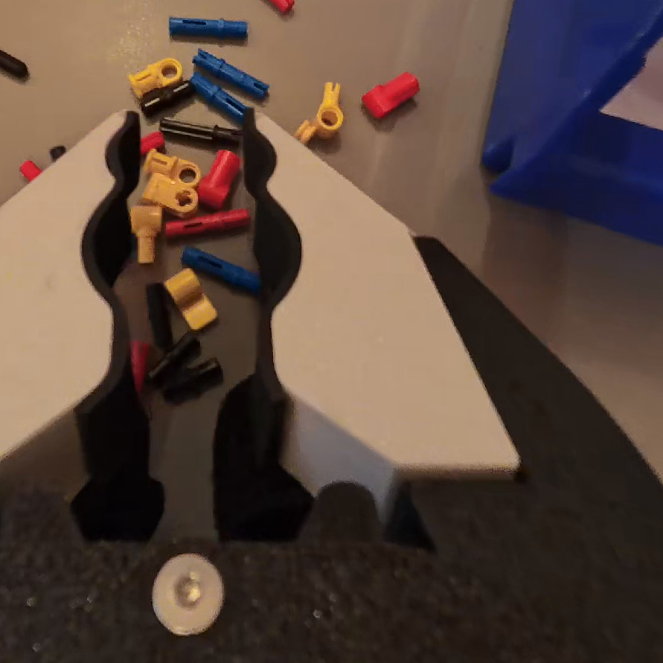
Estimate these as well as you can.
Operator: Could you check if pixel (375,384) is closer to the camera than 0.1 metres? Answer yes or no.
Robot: yes
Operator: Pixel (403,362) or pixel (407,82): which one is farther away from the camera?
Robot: pixel (407,82)
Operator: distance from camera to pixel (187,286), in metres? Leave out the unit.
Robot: 0.154
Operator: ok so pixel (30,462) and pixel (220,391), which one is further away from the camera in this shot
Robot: pixel (220,391)
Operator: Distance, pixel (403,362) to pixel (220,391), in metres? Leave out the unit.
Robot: 0.091
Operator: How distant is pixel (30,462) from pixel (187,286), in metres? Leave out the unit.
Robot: 0.093
